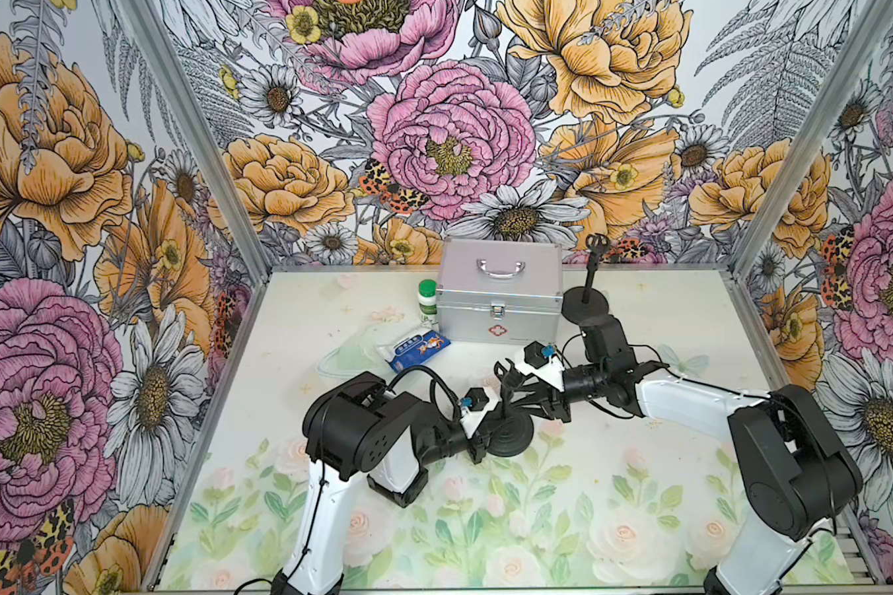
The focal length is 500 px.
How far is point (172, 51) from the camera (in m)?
0.870
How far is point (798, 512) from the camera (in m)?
0.476
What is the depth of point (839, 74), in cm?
89.2
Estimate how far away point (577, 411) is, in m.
0.828
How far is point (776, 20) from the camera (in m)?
0.848
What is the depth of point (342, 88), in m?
0.932
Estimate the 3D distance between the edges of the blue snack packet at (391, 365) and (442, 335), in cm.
12.1
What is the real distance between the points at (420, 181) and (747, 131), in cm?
67.2
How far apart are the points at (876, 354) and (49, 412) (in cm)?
125.1
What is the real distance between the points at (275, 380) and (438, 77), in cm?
68.5
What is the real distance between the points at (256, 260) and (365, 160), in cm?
40.2
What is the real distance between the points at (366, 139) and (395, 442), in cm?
65.3
